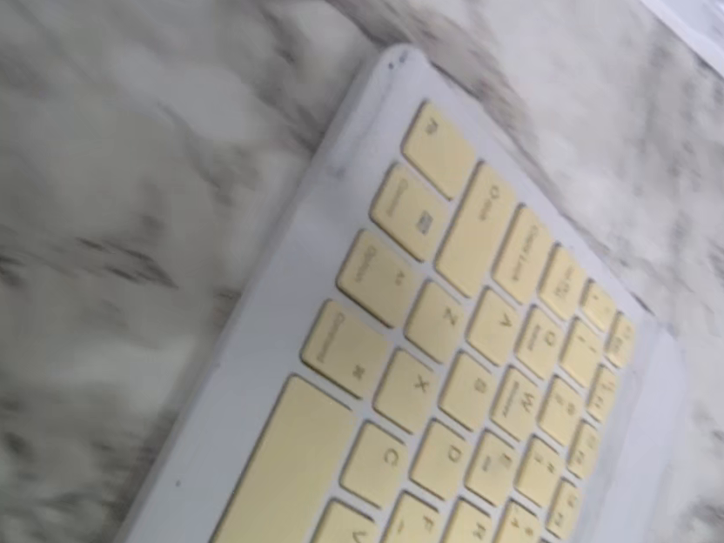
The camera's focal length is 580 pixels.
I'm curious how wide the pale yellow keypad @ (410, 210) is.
Approximately 0.7 inches.
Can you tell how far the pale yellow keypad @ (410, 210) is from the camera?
Approximately 4.7 inches.
